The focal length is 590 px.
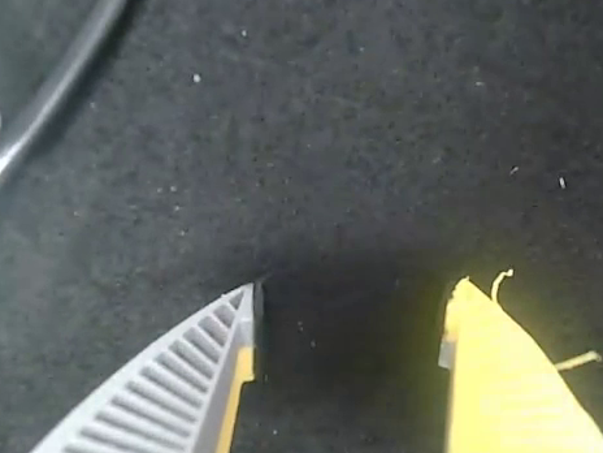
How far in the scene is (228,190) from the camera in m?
0.11

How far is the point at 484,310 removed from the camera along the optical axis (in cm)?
11.0

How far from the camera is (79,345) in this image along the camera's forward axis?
0.386ft

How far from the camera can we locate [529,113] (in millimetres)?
111

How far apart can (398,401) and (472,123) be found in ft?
0.20

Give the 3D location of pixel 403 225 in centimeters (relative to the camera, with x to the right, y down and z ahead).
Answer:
(2.0, 0.0, 11.5)

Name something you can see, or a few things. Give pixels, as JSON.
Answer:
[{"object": "black cable", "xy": [76, 60]}]

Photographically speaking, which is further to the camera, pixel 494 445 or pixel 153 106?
pixel 153 106

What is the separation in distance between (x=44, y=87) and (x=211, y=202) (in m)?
0.03

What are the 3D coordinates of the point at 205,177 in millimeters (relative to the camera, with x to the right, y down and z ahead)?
(-18, -9, 109)

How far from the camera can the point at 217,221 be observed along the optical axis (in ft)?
0.37

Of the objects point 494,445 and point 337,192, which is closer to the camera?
point 494,445

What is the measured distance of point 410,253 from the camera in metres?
0.12

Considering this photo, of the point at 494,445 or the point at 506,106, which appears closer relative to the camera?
the point at 494,445

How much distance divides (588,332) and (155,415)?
0.299ft

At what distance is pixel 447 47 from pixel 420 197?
0.03m

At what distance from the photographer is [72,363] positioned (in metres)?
0.12

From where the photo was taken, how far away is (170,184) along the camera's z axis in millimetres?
109
